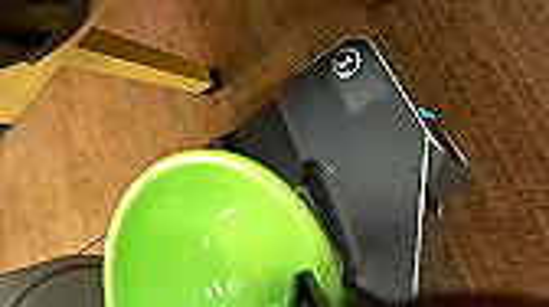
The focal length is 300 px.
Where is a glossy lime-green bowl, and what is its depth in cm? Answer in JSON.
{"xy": [217, 233], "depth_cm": 16.9}
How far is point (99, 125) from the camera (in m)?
1.595
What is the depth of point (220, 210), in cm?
16.6
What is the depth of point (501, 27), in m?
0.643
